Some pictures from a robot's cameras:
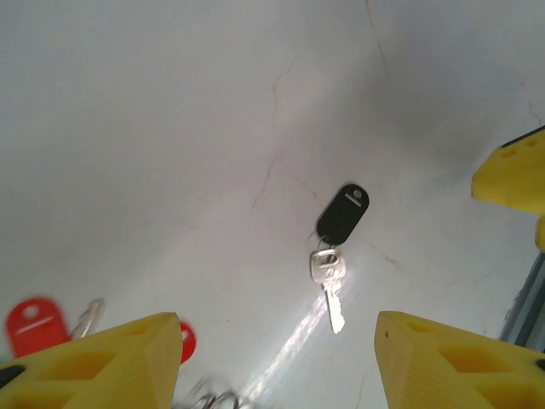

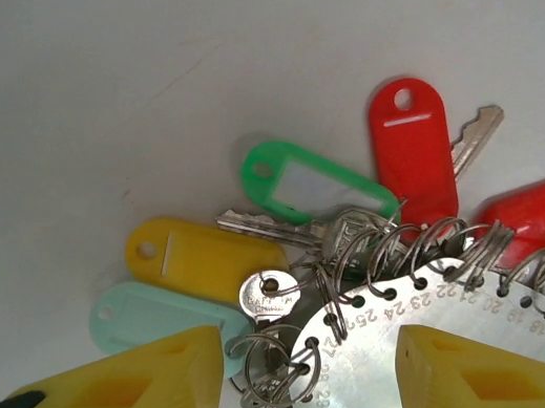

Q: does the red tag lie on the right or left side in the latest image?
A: Right
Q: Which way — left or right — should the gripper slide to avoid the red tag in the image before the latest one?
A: Right
